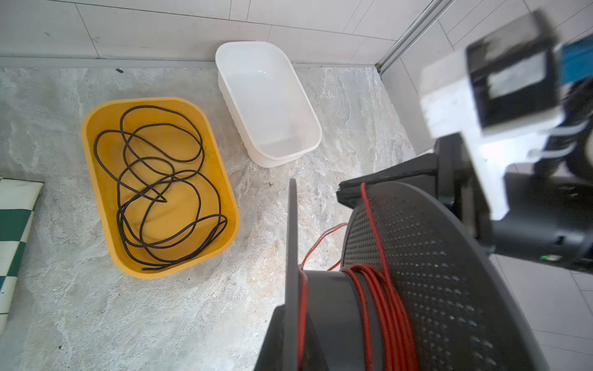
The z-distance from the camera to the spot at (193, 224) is 33.2cm.
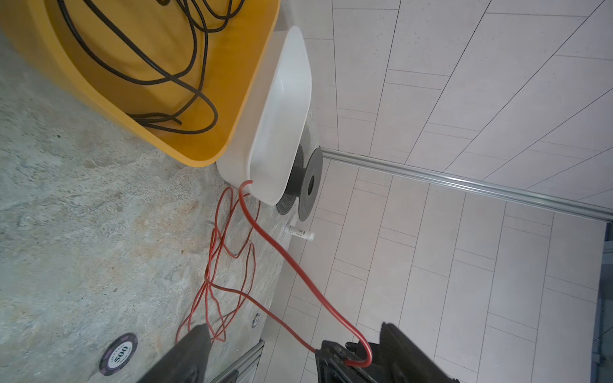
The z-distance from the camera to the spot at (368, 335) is 75.9cm.
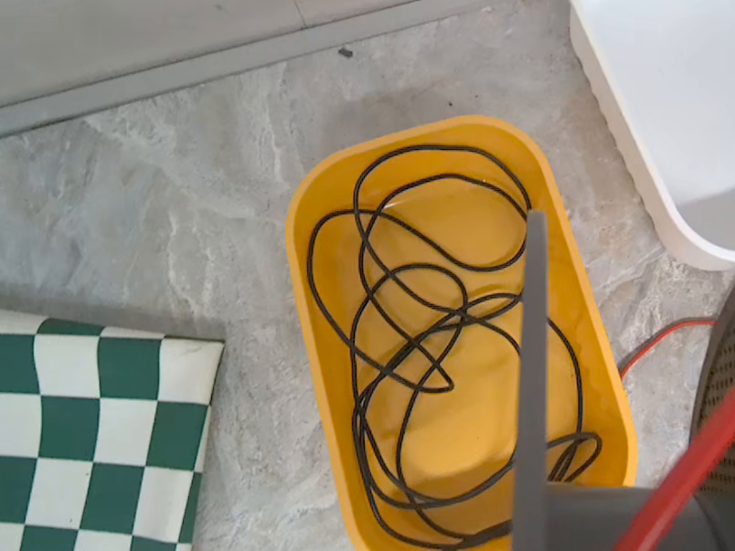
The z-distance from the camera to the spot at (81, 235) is 48.6cm.
